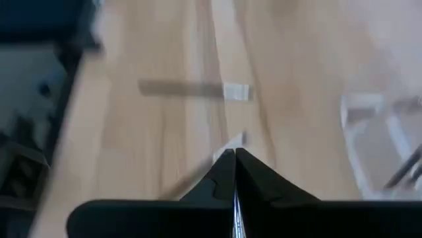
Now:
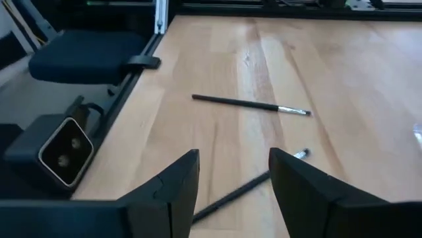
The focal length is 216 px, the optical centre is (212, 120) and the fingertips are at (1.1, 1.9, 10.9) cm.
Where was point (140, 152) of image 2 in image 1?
[93, 163]
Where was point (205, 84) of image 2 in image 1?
[153, 66]
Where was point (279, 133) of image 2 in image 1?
[223, 119]
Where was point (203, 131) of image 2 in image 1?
[153, 126]
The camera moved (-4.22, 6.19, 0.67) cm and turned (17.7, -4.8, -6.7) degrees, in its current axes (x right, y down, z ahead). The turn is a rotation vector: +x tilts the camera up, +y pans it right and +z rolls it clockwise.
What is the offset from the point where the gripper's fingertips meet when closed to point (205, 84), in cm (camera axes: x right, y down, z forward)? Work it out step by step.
Match in image 1: (153, 66)
Lens distortion: small
Corrected for the turn = (153, 66) rotated by (-17.7, 4.8, 6.7) degrees = (176, 129)
Shift in y = 129 - 84 = 45 px
Pixels from centre = 129 - 120 = 9 px
Depth = (focal length * move down - pixels from centre * move ahead) / shift = (216 * 6.19 - 9 * 0.67) / 45 = (1337.04 - 6.03) / 45 = 1331.01 / 45 = 29.6 cm
Right of the camera = (x - centre x) * depth / focal length = (205 - 212) * 29.6 / 216 = -1.0 cm
Down from the camera = (y - centre y) * depth / focal length = (84 - 120) * 29.6 / 216 = -4.9 cm
From the fingertips = (right, down, depth) - fingertips = (-1.0, -4.9, 29.6) - (1.1, 1.9, 10.9) = (-2.1, -6.8, 18.7) cm
If I closed now, would that point be between the fingertips? no
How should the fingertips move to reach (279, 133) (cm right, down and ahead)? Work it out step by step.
Match in image 1: (223, 119)
Lens distortion: small
Corrected for the turn = (223, 119) rotated by (-17.7, 4.8, 6.7) degrees = (238, 191)
Shift in y = 191 - 133 = 58 px
Pixels from centre = 191 - 120 = 71 px
Depth = (focal length * move down - pixels from centre * move ahead) / shift = (216 * 6.19 - 71 * 0.67) / 58 = (1337.04 - 47.57) / 58 = 1289.47 / 58 = 22.2 cm
Right of the camera = (x - centre x) * depth / focal length = (279 - 212) * 22.2 / 216 = 6.9 cm
Down from the camera = (y - centre y) * depth / focal length = (133 - 120) * 22.2 / 216 = 1.3 cm
From the fingertips = (right, down, depth) - fingertips = (6.9, 1.3, 22.2) - (1.1, 1.9, 10.9) = (5.8, -0.6, 11.3) cm
If I closed now, would that point be between the fingertips? no
